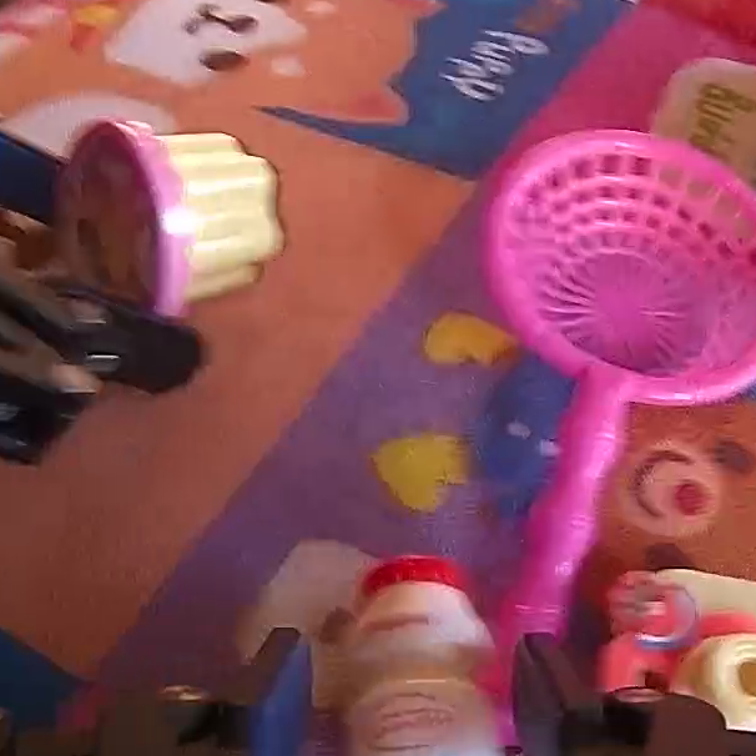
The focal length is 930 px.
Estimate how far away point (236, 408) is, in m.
0.221
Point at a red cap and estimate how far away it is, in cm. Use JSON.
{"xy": [412, 569], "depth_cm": 17.2}
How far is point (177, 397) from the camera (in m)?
0.221
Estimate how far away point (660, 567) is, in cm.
20.2
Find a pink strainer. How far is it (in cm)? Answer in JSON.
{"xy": [634, 260], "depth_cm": 25.6}
